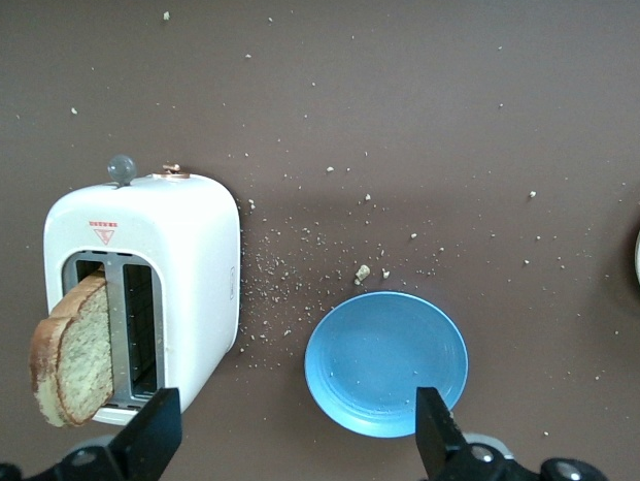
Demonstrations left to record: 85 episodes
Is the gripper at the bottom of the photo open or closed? The gripper is open.
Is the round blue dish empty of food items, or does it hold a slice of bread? The blue dish holds no slice of bread and is empty apart from a few crumbs.
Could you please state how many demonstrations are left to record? There are 85 episodes left to record.
Tell me the distance from the viewpoint to the spot at <510, 29>. (Unit: cm) 41.3 cm
How far is the toaster located at <188, 263> from the spot at <568, 86> in cm? 42.6 cm
Which one is closer to the lens, the spot at <568, 86> or the spot at <458, 460>, in this image? The spot at <458, 460>
closest to cam between the spot at <451, 318> and the toaster located at <188, 263>? The toaster located at <188, 263>
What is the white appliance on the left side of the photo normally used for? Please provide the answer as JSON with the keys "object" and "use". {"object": "toaster", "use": "toasting slices of bread"}
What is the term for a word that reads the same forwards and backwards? A word that reads the same forwards and backwards is called a palindrome.
